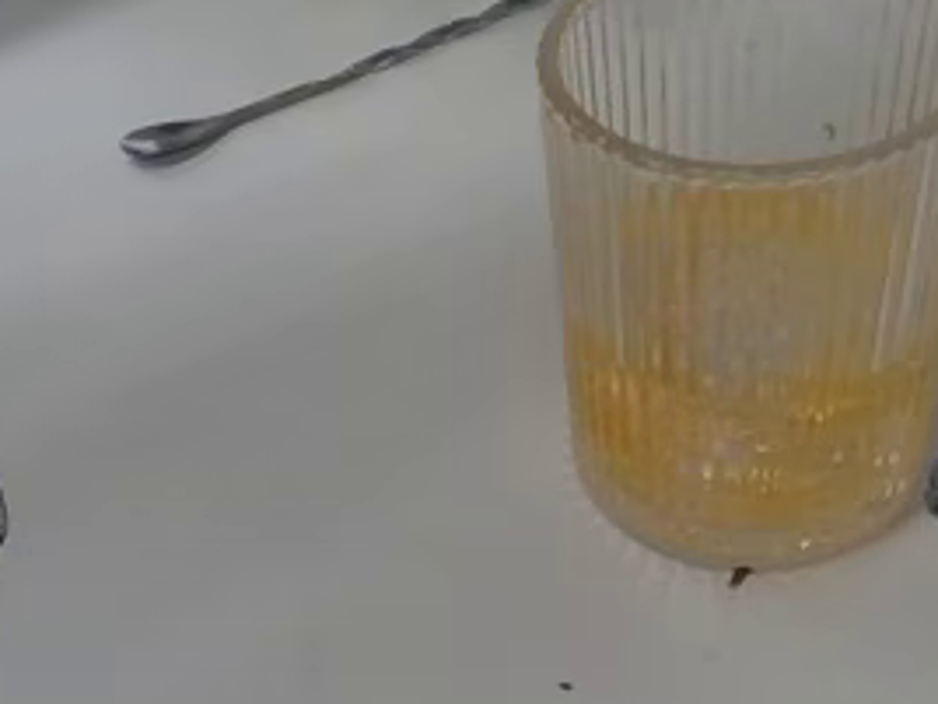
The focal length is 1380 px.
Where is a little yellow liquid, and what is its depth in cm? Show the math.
Position in the image: (754, 418)
Edge pixels: (571, 389), (934, 367)
Size in the image = √((934 - 571)² + (389 - 367)²) = 364 px
Real size ≈ 6.3 cm
Depth = focal length × real size / size in the image = 1380 × 6.3 / 364 = 23.9 cm
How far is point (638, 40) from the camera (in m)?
0.24
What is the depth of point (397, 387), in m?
0.29
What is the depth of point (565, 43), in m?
0.23
